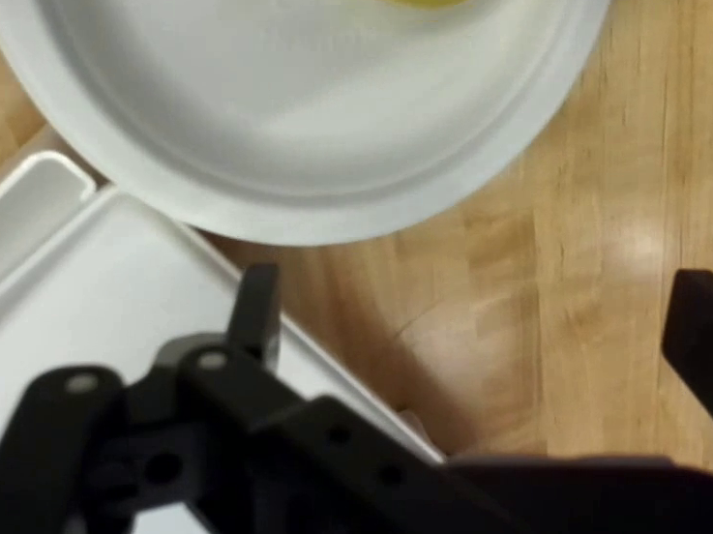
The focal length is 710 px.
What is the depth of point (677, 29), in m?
0.237
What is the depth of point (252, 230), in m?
0.181
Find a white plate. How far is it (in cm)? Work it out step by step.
Location: (267, 99)
Edges: (5, 56), (588, 56)
Apparent size = 588 − 5 = 583 px
True size ≈ 14.2 cm
Distance = focal length × true size / apparent size = 710 × 14.2 / 583 = 17.3 cm
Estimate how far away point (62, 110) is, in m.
0.151
